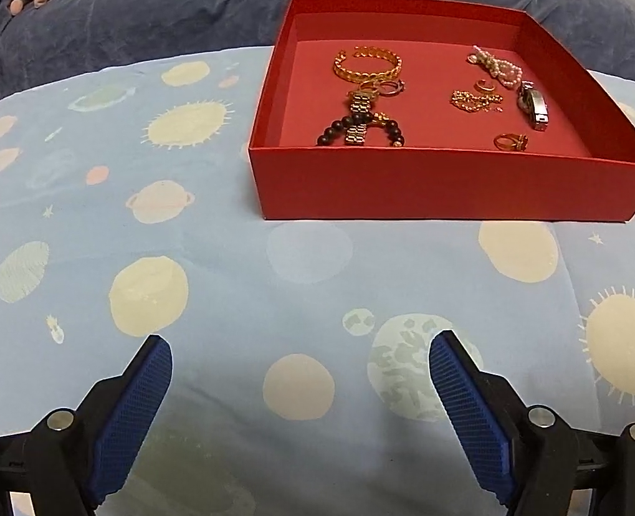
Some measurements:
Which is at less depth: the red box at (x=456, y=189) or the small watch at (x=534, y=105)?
red box
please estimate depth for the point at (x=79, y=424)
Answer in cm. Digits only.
6.8
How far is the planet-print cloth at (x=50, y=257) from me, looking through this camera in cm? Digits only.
19.8
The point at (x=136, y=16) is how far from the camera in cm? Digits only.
66.6
